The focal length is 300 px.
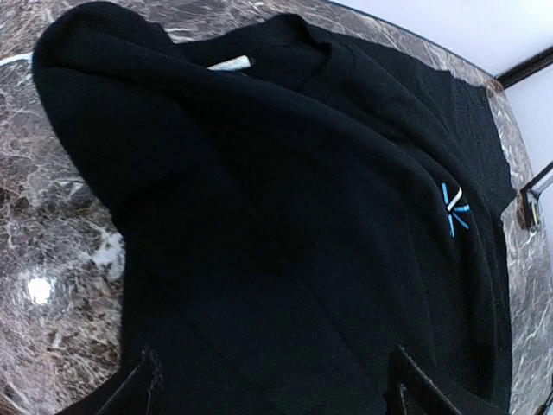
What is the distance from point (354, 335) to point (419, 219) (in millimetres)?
111

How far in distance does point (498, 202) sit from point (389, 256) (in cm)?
24.8

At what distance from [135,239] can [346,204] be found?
0.450 ft

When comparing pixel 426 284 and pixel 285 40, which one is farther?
pixel 426 284

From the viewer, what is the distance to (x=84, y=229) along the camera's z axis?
0.468 ft

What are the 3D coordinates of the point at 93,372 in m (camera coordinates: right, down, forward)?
(-0.097, 0.090, 0.126)

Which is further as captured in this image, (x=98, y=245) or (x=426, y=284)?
(x=426, y=284)

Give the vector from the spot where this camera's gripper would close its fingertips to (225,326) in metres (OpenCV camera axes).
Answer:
(-0.026, 0.009, 0.058)

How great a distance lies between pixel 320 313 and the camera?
0.178 meters

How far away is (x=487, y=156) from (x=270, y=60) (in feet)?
1.107

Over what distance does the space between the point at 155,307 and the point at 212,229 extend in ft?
0.169

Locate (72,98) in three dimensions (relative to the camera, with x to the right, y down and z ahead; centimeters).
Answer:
(-9.8, -5.5, 11.8)

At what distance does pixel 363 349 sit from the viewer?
0.187 metres

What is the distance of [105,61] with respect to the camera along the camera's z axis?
121 millimetres

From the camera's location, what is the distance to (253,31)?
195mm

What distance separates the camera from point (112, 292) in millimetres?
142

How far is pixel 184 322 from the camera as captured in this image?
0.143 metres

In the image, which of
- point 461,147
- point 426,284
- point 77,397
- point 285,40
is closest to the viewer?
point 77,397

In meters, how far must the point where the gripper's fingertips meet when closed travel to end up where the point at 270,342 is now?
0.071

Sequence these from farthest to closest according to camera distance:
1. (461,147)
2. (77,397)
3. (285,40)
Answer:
(461,147), (285,40), (77,397)

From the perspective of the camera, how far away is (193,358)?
5.57 inches

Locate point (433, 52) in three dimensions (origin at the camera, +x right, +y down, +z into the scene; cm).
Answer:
(23.9, -22.7, 34.5)

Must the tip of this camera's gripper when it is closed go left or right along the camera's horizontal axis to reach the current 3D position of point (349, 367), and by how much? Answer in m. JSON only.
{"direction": "right", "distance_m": 0.053}

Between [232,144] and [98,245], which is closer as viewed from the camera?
[98,245]

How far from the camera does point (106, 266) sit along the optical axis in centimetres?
14.4

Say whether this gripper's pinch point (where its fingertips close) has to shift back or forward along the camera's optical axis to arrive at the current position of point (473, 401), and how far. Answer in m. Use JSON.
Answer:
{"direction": "back", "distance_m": 0.042}

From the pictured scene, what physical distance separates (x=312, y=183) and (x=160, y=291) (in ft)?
0.374
